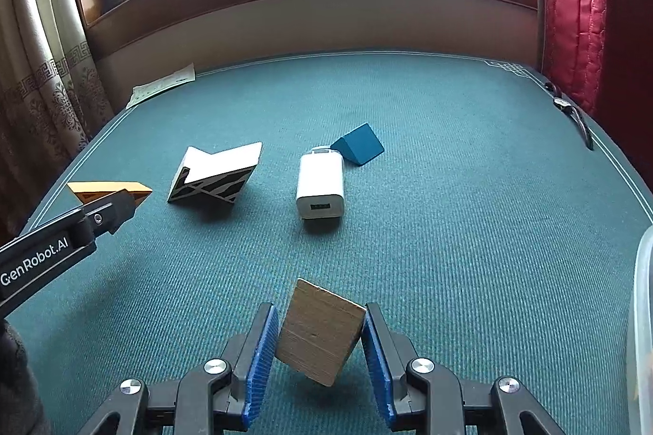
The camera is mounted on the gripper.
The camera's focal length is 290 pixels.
### What's the range from the camera to the brown block at pixel (x=321, y=328)? (Unit: mm) Answer in a sentence.
The camera is separated from the brown block at pixel (x=321, y=328) by 108 mm.

### What's the minimum gripper opening that fits around the brown block at pixel (x=321, y=328)? (Unit: mm) Answer in a sentence.
The real-world width of the brown block at pixel (x=321, y=328) is close to 29 mm.

